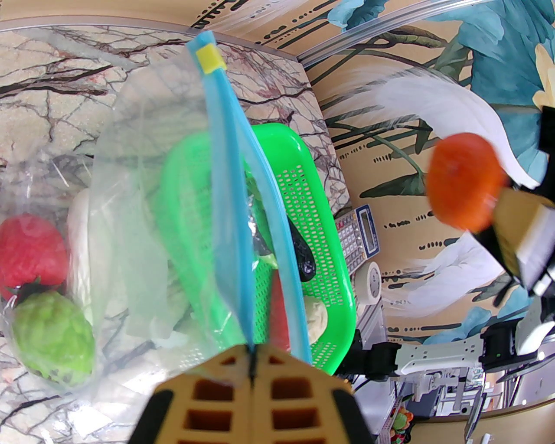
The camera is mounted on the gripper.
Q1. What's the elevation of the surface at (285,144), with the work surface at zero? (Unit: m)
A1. Its height is 0.09 m.

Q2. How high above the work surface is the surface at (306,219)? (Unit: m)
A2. It's 0.06 m up.

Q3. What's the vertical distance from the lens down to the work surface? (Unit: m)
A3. It's 0.31 m up.

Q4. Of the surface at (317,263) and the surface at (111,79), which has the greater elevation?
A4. It's the surface at (317,263).

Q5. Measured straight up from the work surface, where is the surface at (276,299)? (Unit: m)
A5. Its height is 0.02 m.

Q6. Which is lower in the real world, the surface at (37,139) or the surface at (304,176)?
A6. The surface at (37,139) is lower.

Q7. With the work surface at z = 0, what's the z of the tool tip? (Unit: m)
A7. The tips are 0.23 m up.

